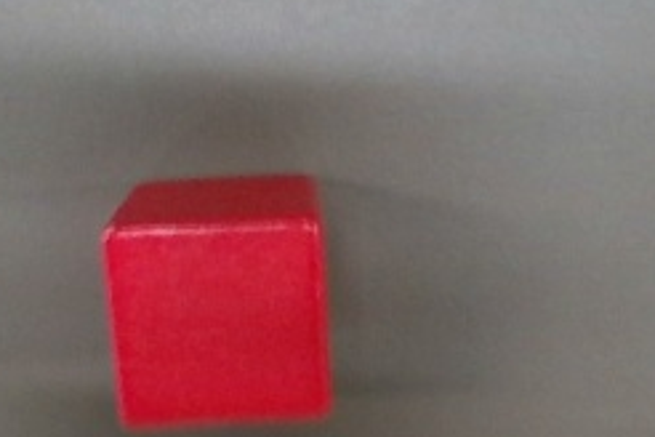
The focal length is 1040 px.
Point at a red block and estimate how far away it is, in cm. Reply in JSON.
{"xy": [214, 262], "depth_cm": 24.0}
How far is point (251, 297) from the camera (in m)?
0.24
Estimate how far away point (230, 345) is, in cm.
24.5
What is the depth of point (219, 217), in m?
0.24
